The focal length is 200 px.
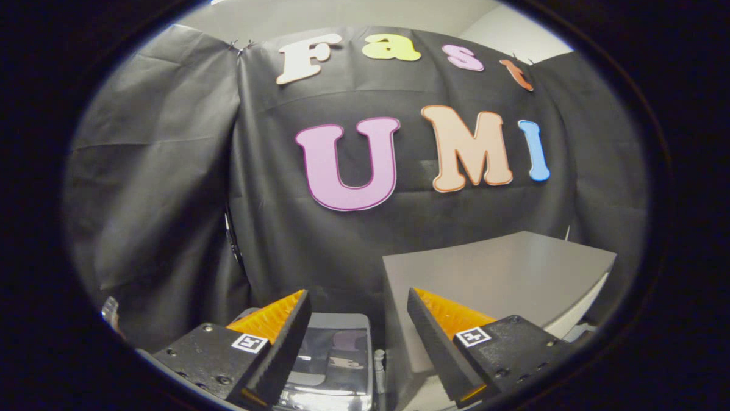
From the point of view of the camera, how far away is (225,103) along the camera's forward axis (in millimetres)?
311

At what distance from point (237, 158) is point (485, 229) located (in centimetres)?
50.9

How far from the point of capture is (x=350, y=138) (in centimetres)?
33.3

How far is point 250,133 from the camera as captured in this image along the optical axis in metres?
0.335

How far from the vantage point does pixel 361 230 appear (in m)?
0.335

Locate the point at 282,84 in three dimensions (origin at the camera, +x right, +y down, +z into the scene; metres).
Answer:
(-0.175, -0.301, 0.326)

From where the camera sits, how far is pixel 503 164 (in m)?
0.317

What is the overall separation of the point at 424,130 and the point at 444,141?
1.72 inches

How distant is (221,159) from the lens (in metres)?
0.325

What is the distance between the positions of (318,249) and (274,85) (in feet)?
1.346

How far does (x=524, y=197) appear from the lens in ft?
1.057

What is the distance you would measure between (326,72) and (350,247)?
40.2 centimetres

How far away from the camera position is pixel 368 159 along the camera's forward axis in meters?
0.335

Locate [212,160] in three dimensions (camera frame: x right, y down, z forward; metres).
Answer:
(-0.309, -0.109, 0.310)
